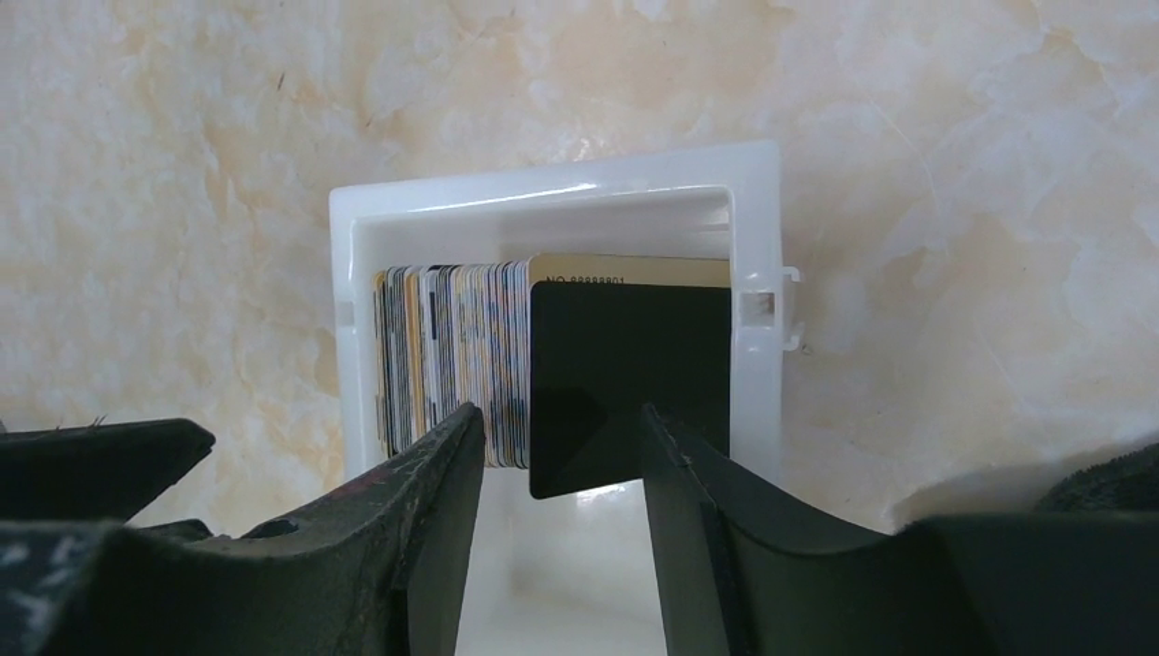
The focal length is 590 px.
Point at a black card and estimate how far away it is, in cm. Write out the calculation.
Position in the image: (629, 340)
Edge pixels: (629, 479), (631, 284)
Size in the image = sqrt((631 - 629)^2 + (479 - 284)^2) = 195 px
Real size ≈ 5.0 cm
Distance from the camera = focal length * real size / size in the image = 590 * 5.0 / 195 = 15.1 cm
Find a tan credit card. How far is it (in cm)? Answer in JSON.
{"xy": [561, 267], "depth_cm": 14.5}
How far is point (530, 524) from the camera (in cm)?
24.0
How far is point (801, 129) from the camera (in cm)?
18.9
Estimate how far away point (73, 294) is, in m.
0.343
